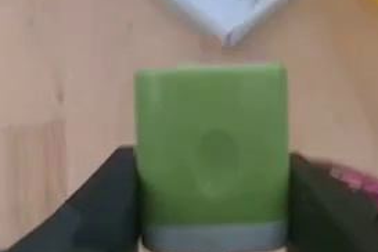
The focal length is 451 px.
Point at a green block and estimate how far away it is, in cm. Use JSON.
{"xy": [210, 156], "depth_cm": 8.0}
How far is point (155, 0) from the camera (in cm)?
33.0
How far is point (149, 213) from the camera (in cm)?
8.3
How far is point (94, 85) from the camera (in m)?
0.29
